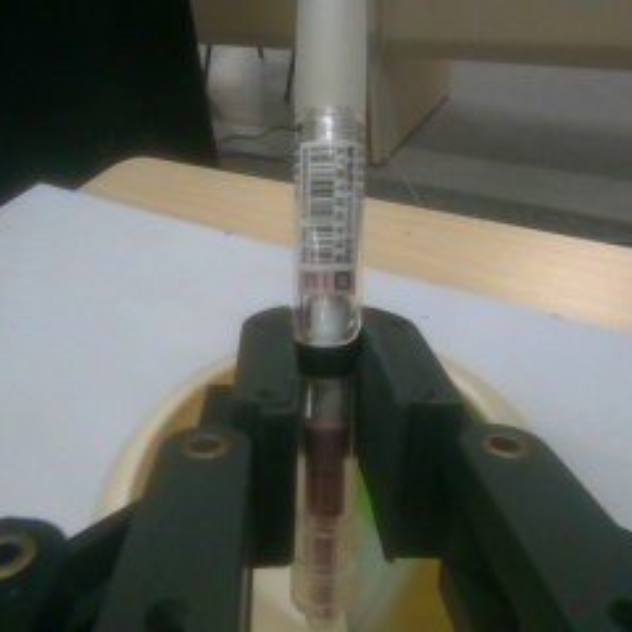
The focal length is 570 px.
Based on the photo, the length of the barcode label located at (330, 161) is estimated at 20 millimetres.
